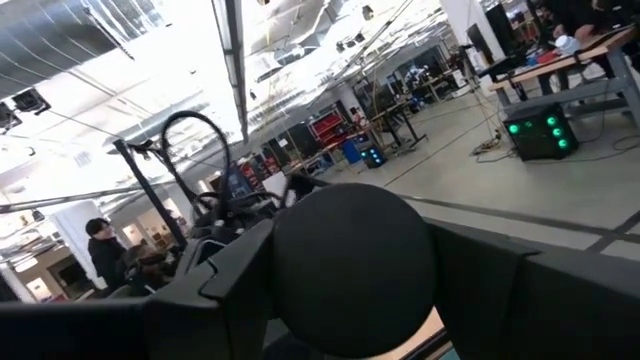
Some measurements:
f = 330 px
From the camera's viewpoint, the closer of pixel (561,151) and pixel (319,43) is pixel (561,151).
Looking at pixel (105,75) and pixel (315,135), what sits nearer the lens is pixel (105,75).
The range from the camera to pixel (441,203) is 3.54 meters.
